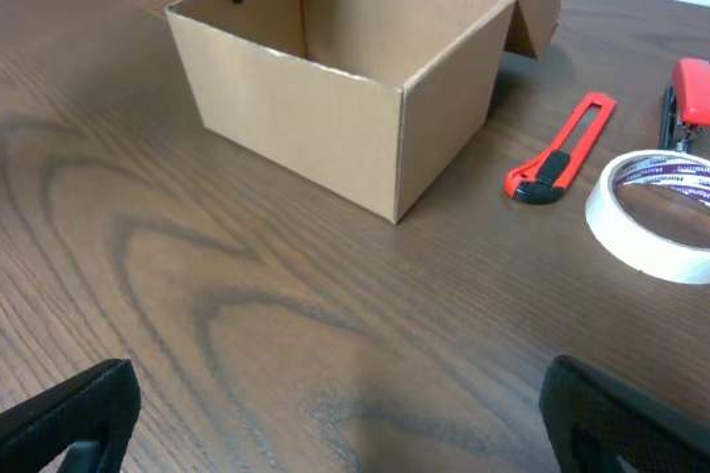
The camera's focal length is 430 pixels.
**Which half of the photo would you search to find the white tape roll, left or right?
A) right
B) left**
A)

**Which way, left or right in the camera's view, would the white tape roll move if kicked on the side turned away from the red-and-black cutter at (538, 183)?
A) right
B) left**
B)

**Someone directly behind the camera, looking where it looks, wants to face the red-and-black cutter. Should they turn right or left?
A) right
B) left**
A)

